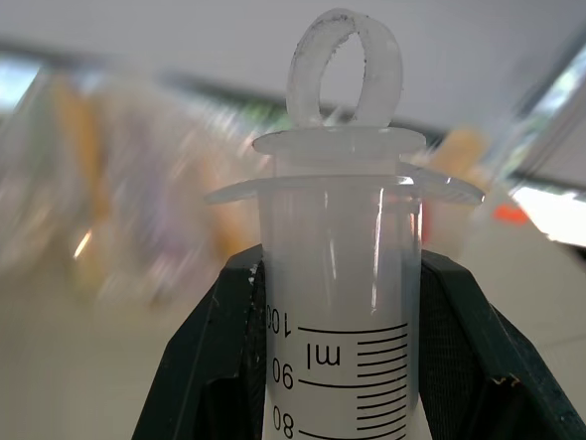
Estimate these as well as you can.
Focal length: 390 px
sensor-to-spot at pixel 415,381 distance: 8 centimetres.
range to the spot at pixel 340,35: 8 centimetres.
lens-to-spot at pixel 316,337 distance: 8 centimetres.
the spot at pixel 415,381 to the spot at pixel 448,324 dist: 2 centimetres.
